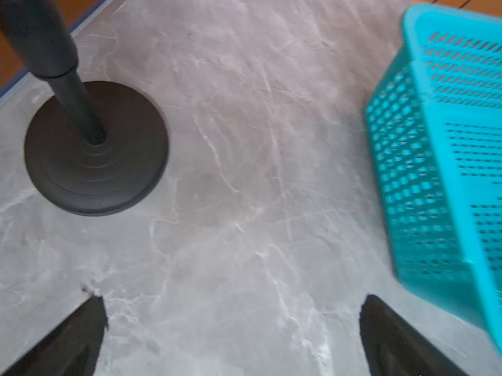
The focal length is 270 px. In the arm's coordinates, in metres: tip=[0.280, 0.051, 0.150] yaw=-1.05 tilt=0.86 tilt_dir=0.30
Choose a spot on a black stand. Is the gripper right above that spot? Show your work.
Black stand: at (96, 150)
Spot straight below the gripper: (194, 287)
Offset right in the picture ~ -0.088 m
Offset up in the picture ~ 0.101 m
Picture right, in the arm's axes = (cos(yaw), sin(yaw)) = (cos(-1.05), sin(-1.05)) = (0.498, -0.867)
Picture up, in the arm's axes = (-sin(yaw), cos(yaw)) = (0.867, 0.498)
Move = offset right * picture right + offset up * picture up = -0.088 * (0.498, -0.867) + 0.101 * (0.867, 0.498) = (0.044, 0.127) m
Target = tip + move = (0.280, 0.051) + (0.044, 0.127) = (0.324, 0.178) m
Length of the move = sqrt(0.044**2 + 0.127**2) = 0.134 m
Lined up (within 0.02 m)? 0.134 >= 0.02, so no
